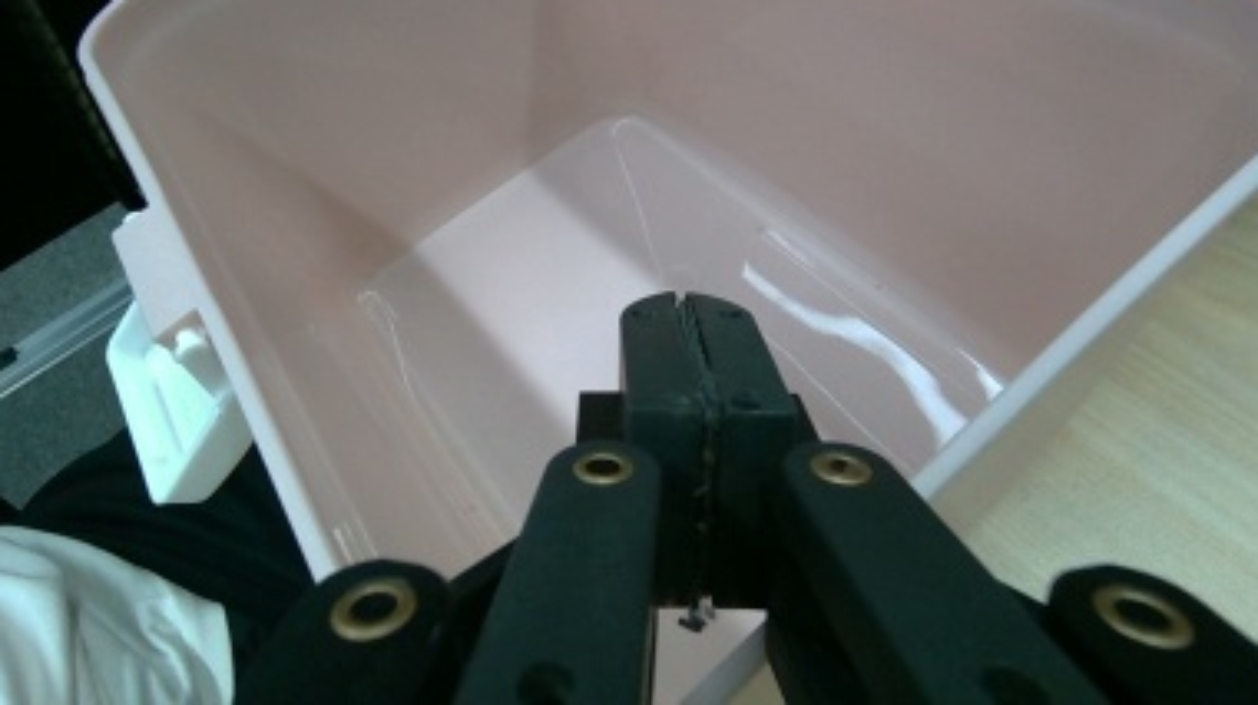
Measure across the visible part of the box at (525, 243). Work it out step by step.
True span: about 16.2 cm
Endpoints: (117, 243), (1200, 243)
Span in the image = 1200 - 117 = 1083 px
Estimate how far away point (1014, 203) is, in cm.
16.9
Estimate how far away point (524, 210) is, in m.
0.286
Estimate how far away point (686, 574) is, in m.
0.080
